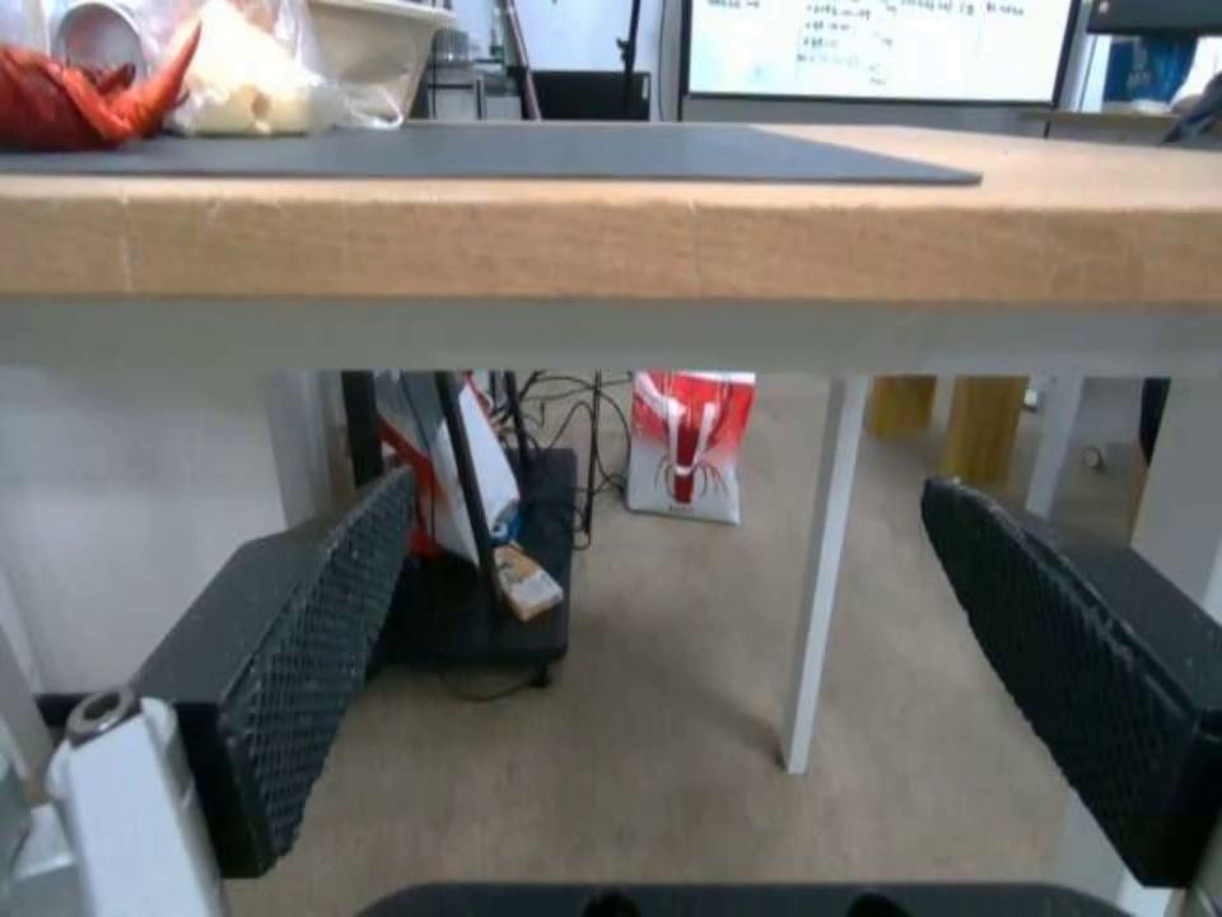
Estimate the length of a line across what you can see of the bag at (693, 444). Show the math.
Real span ≈ 26.3 cm
Opposite edges: (632, 440), (738, 448)
Apparent span = √((738 − 632)² + (448 − 440)²) = 106 px
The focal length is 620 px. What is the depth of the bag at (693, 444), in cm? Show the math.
Depth = focal length × real span ÷ apparent span = 620 × 26.3 ÷ 106 = 153.8 cm
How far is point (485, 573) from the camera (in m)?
1.118
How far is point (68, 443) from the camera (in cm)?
88.4
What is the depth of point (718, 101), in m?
2.422
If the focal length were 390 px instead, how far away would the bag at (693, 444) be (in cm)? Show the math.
Depth = focal length × real span ÷ apparent span = 390 × 26.3 ÷ 106 = 96.8 cm
